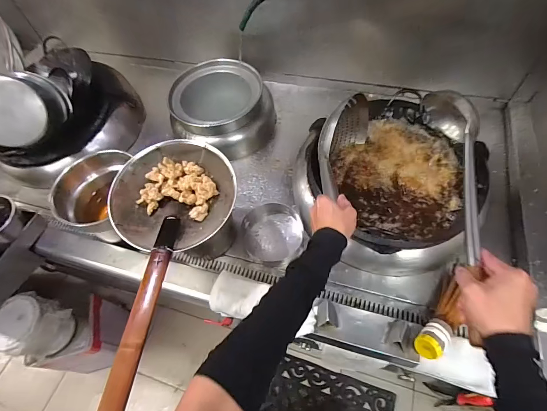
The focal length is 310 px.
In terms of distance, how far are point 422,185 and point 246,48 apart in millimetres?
774

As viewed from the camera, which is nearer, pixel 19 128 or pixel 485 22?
pixel 19 128

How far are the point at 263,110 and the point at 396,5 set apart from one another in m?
0.535

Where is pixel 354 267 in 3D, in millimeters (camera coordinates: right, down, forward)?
(230, 177, 887)

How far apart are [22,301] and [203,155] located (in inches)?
33.72

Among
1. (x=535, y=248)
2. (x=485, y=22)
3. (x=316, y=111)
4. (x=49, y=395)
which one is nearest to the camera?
(x=535, y=248)

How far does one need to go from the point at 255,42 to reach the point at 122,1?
565 mm

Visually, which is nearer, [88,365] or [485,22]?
[485,22]

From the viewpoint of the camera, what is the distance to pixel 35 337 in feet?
3.506

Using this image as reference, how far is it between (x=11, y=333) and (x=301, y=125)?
4.121 ft

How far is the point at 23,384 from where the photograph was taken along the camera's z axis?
4.562 feet

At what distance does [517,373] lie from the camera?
0.371 metres

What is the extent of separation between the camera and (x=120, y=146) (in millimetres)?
1144

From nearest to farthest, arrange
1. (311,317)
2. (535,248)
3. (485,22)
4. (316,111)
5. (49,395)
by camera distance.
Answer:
1. (311,317)
2. (535,248)
3. (485,22)
4. (316,111)
5. (49,395)

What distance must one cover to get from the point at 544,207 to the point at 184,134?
1067mm

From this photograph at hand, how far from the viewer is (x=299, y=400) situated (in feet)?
4.307

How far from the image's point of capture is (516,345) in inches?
14.89

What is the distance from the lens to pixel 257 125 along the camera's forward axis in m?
1.068

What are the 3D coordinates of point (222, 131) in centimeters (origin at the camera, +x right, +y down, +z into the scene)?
(-17.3, -25.1, 106.3)

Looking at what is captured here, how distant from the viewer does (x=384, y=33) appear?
1.060m

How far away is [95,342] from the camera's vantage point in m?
1.200

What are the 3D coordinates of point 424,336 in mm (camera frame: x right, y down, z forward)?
(314, 273, 651)

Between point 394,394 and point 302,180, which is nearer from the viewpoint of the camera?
point 302,180
